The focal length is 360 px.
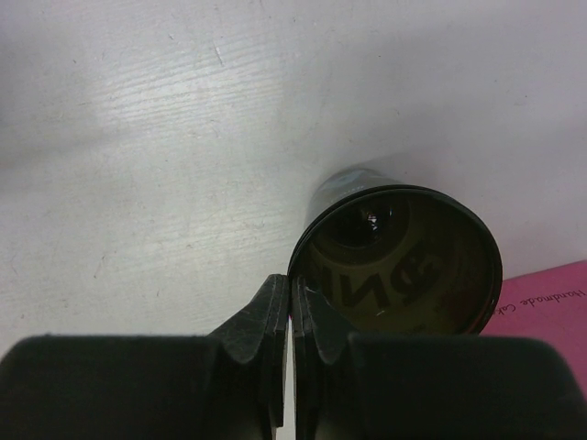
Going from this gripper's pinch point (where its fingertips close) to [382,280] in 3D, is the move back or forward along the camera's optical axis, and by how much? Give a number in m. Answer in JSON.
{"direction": "forward", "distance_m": 0.056}

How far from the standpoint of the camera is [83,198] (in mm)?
238

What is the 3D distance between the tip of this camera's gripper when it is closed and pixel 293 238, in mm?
100

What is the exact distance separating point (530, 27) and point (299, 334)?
22.6cm

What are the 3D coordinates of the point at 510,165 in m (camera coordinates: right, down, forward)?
(0.141, -0.034, 0.230)

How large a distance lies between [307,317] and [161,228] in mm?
182

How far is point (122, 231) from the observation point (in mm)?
247

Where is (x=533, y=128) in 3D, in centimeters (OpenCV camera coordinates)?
(15.0, -5.6, 22.2)

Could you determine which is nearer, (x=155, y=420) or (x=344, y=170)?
(x=155, y=420)

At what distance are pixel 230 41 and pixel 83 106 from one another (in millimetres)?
98

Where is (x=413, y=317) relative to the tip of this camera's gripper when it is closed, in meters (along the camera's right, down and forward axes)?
(0.064, 0.031, 0.031)

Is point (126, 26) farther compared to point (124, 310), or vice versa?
point (124, 310)

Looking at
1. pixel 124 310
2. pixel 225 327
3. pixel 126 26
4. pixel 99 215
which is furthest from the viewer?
pixel 124 310

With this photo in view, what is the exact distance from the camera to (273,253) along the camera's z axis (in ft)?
0.829

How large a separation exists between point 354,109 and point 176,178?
0.395ft

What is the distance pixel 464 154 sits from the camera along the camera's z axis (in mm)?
228

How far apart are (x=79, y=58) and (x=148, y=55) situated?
0.041 m

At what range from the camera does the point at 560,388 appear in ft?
0.096

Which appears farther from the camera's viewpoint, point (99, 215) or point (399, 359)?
point (99, 215)

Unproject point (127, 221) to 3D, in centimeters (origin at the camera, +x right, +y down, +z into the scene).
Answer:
(-11.2, 0.2, 24.4)

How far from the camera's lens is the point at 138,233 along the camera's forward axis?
0.811 feet

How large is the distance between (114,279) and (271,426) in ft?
0.764

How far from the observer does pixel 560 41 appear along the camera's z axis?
20.5cm

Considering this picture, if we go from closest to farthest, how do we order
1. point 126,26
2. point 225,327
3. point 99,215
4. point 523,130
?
point 225,327
point 126,26
point 523,130
point 99,215

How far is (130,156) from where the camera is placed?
0.228 m

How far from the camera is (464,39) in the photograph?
0.205m

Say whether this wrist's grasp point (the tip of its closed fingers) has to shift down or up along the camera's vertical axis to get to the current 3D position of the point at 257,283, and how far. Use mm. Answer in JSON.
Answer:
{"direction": "down", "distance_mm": 28}
